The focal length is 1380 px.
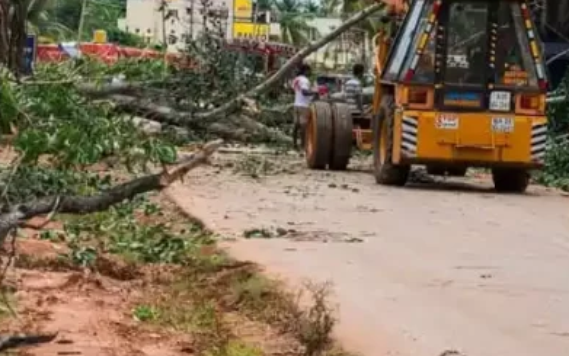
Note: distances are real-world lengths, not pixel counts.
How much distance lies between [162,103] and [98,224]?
20.9 ft

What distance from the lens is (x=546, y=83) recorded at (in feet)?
59.4

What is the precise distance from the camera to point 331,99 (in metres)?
21.8

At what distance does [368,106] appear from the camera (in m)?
22.3

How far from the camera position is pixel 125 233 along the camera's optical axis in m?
11.4

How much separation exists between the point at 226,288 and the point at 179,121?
5.99 meters

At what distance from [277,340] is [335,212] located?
20.9 feet

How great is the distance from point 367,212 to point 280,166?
5974 millimetres

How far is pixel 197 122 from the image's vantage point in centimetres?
1663

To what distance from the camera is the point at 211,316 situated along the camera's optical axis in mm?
9478

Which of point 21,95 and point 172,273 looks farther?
point 172,273

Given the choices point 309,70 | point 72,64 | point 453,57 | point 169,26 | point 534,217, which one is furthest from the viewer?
point 169,26

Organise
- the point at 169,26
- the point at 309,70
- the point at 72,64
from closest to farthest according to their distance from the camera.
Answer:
the point at 72,64 → the point at 309,70 → the point at 169,26

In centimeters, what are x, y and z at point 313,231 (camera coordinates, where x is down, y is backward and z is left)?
(51, -1325, -28)

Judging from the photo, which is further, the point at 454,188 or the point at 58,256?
the point at 454,188

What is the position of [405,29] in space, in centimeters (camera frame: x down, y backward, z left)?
(-201, -1864, -163)

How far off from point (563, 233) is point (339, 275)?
12.7 feet

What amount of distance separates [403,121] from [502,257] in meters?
6.34

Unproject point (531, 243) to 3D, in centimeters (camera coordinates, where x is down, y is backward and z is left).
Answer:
(60, -1274, -226)

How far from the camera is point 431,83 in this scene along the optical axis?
17954 millimetres

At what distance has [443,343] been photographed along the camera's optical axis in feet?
26.5

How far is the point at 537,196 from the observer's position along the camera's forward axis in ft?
59.4
